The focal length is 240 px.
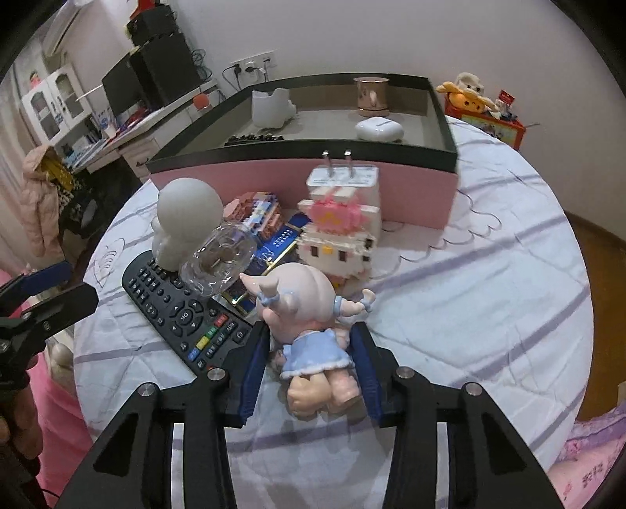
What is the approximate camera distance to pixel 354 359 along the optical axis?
3.95 inches

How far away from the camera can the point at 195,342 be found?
0.126 m

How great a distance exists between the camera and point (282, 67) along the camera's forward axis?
837 millimetres

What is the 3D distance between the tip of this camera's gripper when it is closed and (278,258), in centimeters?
5.0

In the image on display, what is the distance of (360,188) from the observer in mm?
119

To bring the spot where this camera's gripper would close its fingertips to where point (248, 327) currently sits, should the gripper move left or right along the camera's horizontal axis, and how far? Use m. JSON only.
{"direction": "left", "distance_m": 0.035}

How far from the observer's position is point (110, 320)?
6.23 inches

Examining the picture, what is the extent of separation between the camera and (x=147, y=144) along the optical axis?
0.758 metres

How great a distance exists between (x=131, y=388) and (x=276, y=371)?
4.48 inches

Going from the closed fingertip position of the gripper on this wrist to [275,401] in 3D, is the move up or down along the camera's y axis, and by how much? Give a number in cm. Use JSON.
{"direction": "down", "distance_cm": 3.1}

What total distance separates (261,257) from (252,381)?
0.083 metres

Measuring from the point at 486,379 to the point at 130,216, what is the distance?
0.380 meters

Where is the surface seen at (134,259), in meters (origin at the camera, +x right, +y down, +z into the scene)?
(-0.175, -0.009, 0.197)

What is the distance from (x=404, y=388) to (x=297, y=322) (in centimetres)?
5.4

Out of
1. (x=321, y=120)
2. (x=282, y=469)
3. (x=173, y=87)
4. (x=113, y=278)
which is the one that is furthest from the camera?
(x=173, y=87)

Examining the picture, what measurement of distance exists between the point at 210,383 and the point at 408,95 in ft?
1.184

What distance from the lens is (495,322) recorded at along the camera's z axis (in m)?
0.104

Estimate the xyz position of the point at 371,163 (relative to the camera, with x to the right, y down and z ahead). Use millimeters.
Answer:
(36, -60, 127)

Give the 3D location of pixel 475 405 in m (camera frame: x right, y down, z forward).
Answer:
(0.053, 0.044, 0.054)

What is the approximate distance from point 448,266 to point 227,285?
13.1 cm

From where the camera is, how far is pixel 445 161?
0.360 ft

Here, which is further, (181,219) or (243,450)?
(181,219)

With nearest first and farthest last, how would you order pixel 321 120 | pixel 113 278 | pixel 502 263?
1. pixel 502 263
2. pixel 113 278
3. pixel 321 120

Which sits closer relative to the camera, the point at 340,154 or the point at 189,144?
the point at 340,154

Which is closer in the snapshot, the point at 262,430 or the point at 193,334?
the point at 262,430

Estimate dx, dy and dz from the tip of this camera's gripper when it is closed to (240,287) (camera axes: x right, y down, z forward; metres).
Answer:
(-0.040, -0.025, 0.004)

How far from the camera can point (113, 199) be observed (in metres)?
1.199
